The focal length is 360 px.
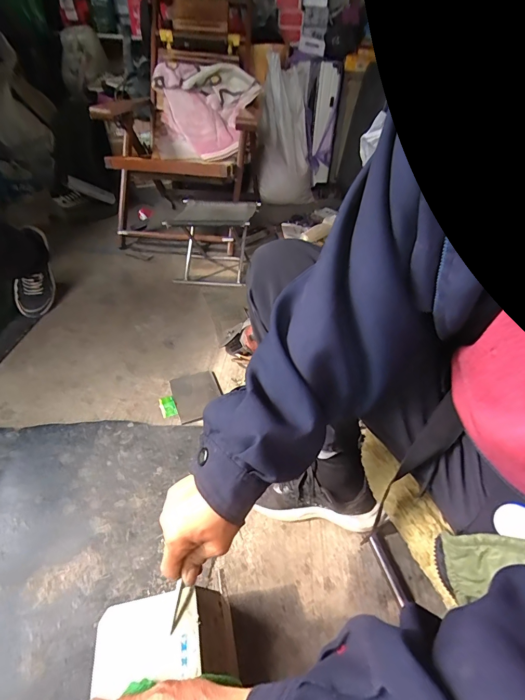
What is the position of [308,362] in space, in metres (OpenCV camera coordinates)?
(0.045, 0.012, 0.351)

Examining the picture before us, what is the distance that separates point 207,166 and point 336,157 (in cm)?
63.4

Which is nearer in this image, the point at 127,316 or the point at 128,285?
the point at 127,316

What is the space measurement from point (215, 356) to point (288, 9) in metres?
1.359

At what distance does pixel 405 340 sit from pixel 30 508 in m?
0.709

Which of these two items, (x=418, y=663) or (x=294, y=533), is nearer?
(x=418, y=663)

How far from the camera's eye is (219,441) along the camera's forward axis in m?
0.389

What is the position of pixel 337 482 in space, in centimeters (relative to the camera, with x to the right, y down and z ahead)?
(12.2, 21.5, 58.9)

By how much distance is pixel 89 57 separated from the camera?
3.885 feet

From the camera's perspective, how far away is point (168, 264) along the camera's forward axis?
1.432m

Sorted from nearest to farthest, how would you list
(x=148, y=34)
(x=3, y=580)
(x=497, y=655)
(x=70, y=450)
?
(x=497, y=655) < (x=3, y=580) < (x=70, y=450) < (x=148, y=34)

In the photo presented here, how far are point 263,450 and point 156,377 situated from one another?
668 mm

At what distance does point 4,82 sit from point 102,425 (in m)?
1.011

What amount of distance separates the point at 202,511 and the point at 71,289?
111.0cm

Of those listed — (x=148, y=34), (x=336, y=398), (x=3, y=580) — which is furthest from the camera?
(x=148, y=34)

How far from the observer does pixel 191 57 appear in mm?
1168

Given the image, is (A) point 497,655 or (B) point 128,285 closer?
(A) point 497,655

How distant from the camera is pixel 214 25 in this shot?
1090mm

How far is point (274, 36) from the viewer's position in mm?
1361

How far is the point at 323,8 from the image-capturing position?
1350 millimetres

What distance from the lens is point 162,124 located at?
1309 millimetres

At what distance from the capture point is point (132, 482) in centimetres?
71.0

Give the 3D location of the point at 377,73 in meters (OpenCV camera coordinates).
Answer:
(0.431, -1.035, 1.357)
